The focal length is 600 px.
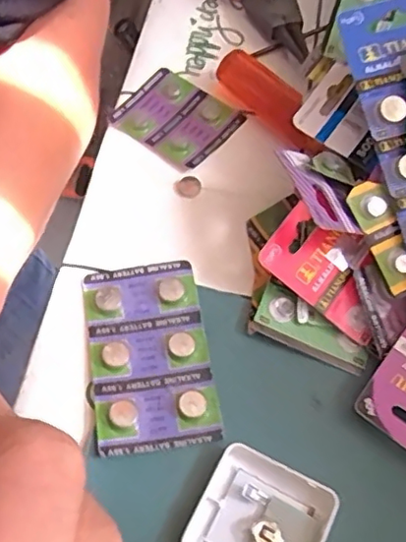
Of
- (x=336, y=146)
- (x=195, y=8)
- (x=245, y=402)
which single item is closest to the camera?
(x=245, y=402)

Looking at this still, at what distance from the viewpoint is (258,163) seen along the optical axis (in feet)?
1.039

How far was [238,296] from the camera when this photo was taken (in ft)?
0.902

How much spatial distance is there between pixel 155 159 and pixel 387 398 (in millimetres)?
162

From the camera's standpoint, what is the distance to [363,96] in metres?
0.263

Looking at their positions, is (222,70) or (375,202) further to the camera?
(222,70)

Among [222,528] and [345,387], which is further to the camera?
[345,387]

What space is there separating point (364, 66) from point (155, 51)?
0.137 meters

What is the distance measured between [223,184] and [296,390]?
0.111 metres

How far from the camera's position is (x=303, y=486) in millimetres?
230

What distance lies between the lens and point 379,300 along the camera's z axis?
0.258 meters

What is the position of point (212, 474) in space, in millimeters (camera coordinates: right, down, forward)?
(4, 79, 235)

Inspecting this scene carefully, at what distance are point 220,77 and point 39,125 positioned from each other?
0.112 metres

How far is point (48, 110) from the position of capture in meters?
0.267

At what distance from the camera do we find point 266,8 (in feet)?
1.153

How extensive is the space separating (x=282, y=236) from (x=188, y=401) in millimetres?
84

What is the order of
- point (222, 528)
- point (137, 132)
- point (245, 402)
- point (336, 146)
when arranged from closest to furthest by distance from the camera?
point (222, 528) → point (245, 402) → point (336, 146) → point (137, 132)

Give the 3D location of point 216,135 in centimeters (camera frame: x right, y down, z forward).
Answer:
(0.7, -7.3, 32.3)

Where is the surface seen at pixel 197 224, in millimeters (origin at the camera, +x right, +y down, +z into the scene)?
(-3, -23, 297)

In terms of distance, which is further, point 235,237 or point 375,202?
point 235,237

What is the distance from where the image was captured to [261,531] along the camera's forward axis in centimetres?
21.9

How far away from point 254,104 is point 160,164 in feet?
0.201

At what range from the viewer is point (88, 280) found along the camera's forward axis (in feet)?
0.897
